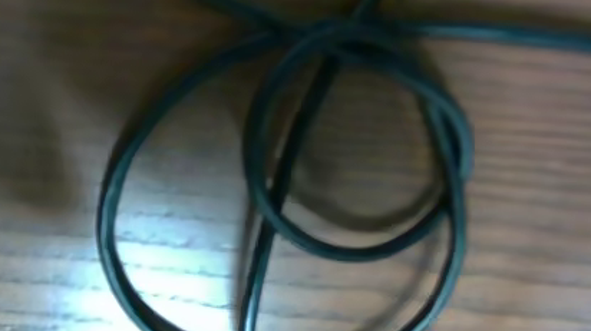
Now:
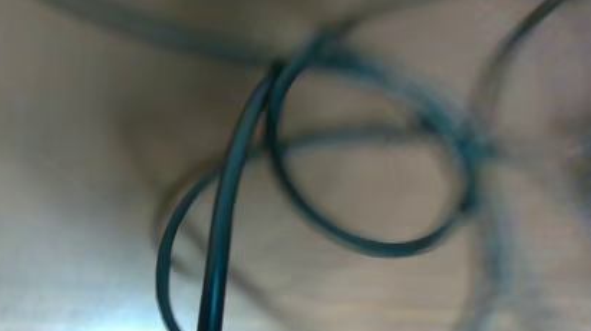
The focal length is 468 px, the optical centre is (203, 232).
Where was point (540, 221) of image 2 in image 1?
out of view
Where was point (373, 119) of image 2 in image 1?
[525, 16]
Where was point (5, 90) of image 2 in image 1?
out of view
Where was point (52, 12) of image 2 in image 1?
out of view
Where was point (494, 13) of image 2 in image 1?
out of view
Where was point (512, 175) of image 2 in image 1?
out of view
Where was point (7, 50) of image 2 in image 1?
out of view
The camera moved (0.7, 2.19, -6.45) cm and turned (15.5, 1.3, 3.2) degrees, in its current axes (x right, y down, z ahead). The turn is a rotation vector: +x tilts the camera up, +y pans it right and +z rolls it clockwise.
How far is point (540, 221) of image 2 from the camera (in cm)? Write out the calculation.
Match in image 1: out of view, so can't triangulate
Depth ≈ 21.4 cm
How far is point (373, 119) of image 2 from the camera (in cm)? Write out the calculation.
Match in image 1: (525, 16)
Lens distortion: small
With the camera's turn undone = (525, 16) rotated by (-15.5, -1.3, -3.2) degrees = (476, 142)
Disparity in x = 476 - 373 = 103 px
Pixels from centre = 476 - 203 = 273 px
Depth = (focal length * move right - pixels from centre * move ahead) / disparity = (468 * 0.7 - 273 * (-6.45)) / 103 = (327.6 - (-1760.85)) / 103 = 2088.45 / 103 = 20.3 cm
